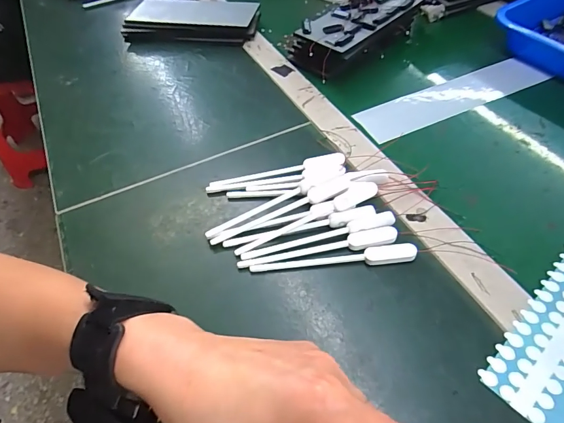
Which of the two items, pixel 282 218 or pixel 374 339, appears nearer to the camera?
pixel 374 339

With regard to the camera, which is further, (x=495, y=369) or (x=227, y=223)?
(x=227, y=223)

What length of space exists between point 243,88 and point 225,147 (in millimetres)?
119

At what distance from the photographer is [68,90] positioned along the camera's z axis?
1.743 feet

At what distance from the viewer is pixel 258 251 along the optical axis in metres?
0.35

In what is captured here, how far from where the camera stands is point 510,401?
0.869 ft

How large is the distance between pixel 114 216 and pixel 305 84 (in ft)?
0.98

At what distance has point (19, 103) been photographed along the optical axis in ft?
4.92

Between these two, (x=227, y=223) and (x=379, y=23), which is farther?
(x=379, y=23)

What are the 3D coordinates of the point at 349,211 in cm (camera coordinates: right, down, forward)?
(6.3, 0.0, 35.8)

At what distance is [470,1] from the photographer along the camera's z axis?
61.7cm

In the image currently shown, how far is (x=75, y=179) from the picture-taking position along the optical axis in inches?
16.31

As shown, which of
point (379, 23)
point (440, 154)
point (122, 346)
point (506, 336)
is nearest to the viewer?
point (122, 346)

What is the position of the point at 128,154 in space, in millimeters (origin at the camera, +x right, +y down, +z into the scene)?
(-178, -66, 441)

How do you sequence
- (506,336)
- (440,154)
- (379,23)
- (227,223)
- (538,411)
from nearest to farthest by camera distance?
(538,411), (506,336), (227,223), (440,154), (379,23)

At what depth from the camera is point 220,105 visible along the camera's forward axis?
495mm

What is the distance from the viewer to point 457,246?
339 millimetres

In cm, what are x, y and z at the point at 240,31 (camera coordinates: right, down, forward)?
(-6.2, -27.0, 57.1)

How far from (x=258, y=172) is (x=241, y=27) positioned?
11.12 inches

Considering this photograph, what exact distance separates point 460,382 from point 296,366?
0.16 metres

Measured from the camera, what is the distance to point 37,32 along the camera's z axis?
63.2 centimetres

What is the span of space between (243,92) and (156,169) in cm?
17.0

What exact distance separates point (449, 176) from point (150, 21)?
0.49 meters
